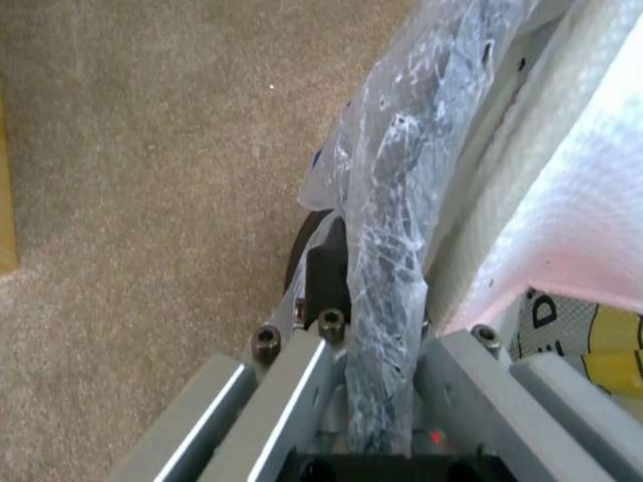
Q1. Of the surface at (114,322) and the surface at (176,145), which one is farther from the camera? Reply in plain English.
A1. The surface at (176,145) sits farther back.

Q2. How distant is the surface at (171,291) from the surface at (282,187)? Reply in plain English.
A2. Roughly 14.4 centimetres in a straight line.

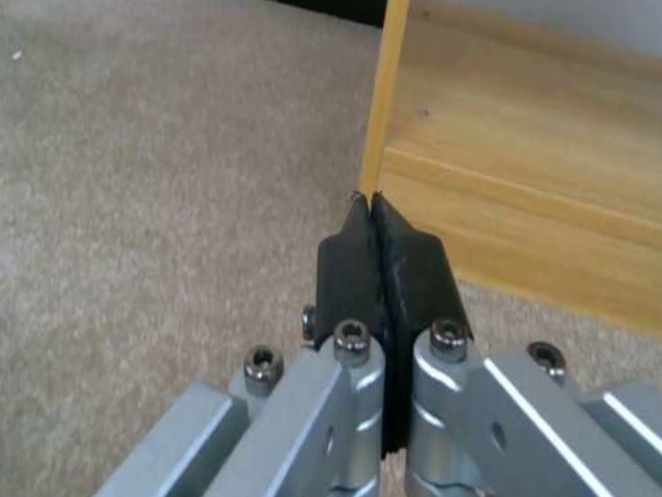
Q3. Of the surface at (151,493) and the surface at (557,329), which one is farther from the camera? Reply in plain English.
A3. The surface at (557,329) sits farther back.

Q4. How distant is the surface at (557,329) from the surface at (247,106)? Reply in plain English.
A4. Roughly 40.1 centimetres in a straight line.

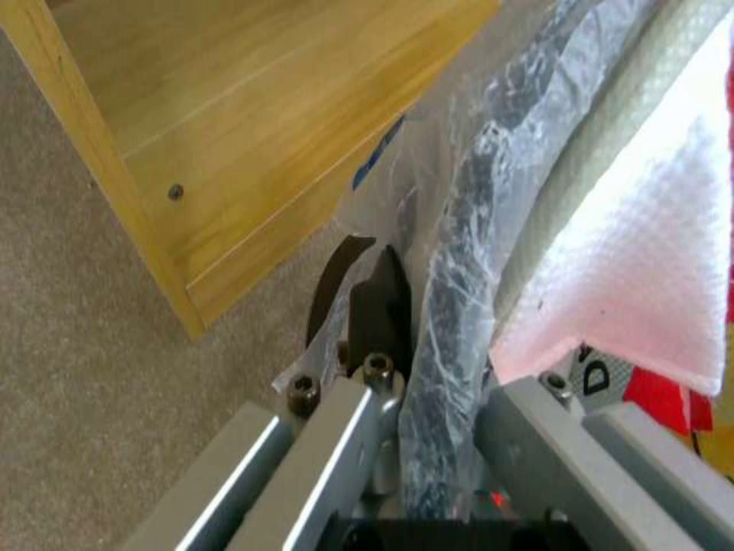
Q5. How distant is the surface at (439,468) from the surface at (213,376)? Reply in plain English.
A5. Roughly 35.6 centimetres in a straight line.

